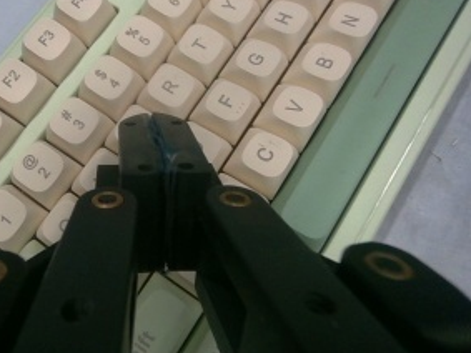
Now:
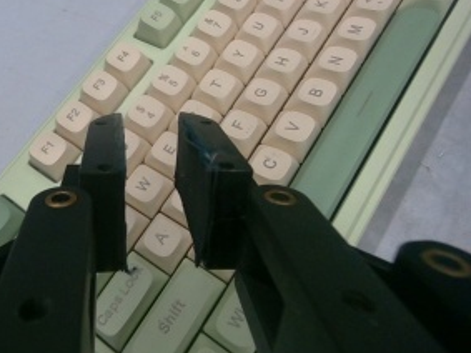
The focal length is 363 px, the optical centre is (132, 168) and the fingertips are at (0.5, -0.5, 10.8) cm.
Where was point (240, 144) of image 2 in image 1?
[228, 127]
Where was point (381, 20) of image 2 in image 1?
out of view
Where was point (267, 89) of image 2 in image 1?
[264, 54]
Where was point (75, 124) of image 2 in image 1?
[14, 91]
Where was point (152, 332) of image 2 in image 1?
out of view
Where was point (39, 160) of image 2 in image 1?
out of view
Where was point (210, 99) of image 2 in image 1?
[191, 64]
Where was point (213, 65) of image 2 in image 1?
[196, 19]
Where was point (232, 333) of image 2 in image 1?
out of view
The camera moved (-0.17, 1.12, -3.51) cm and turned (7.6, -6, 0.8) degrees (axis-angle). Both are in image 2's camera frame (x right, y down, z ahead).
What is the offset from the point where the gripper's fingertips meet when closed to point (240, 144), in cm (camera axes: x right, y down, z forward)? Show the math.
Match in image 1: (228, 127)
Lens distortion: small
With the camera's turn undone = (228, 127) rotated by (-7.6, 6, -0.8) degrees = (269, 173)
Disparity in x = 269 - 240 = 29 px
Pixels from centre = 269 - 132 = 137 px
Depth = (focal length * move right - pixels from centre * move ahead) / disparity = (363 * (-0.17) - 137 * (-3.51)) / 29 = (-61.71 - (-480.87)) / 29 = 419.16 / 29 = 14.5 cm
Right of the camera = (x - centre x) * depth / focal length = (240 - 132) * 14.5 / 363 = 4.3 cm
Down from the camera = (y - centre y) * depth / focal length = (144 - 168) * 14.5 / 363 = -1.0 cm
From the fingertips = (right, down, depth) - fingertips = (4.3, -1.0, 14.5) - (0.5, -0.5, 10.8) = (3.8, -0.5, 3.7) cm
Would the fingertips close on that exact spot? no
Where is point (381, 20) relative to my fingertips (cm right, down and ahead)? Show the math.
Match in image 1: out of view, so can't triangulate
Depth ~ 15.8 cm
Right of the camera ~ 11.0 cm
Down from the camera ~ -6.5 cm
From the fingertips = (right, down, depth) - fingertips = (11.0, -6.5, 15.8) - (0.5, -0.5, 10.8) = (10.5, -6.0, 5.0) cm
Would the fingertips close on that exact spot? no
